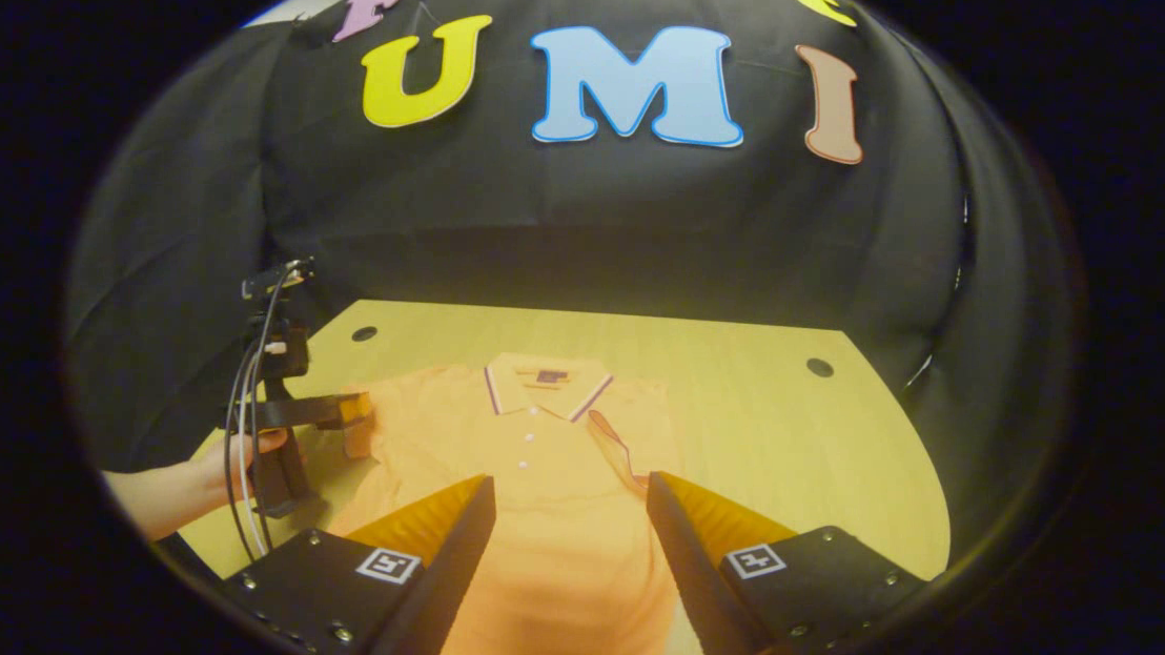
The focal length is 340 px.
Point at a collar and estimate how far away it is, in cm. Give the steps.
Position in the image: (579, 377)
Endpoints: (487, 382), (601, 392)
Span in the image = sqrt((601 - 487)^2 + (392 - 382)^2) = 114 px
Physical span ≈ 15.5 cm
Distance from the camera = focal length * physical span / span in the image = 340 * 15.5 / 114 = 46.2 cm
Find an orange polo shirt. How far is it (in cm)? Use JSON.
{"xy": [532, 420], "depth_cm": 39.2}
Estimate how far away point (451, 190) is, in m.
0.545
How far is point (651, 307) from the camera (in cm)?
61.5
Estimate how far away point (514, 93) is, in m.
0.435
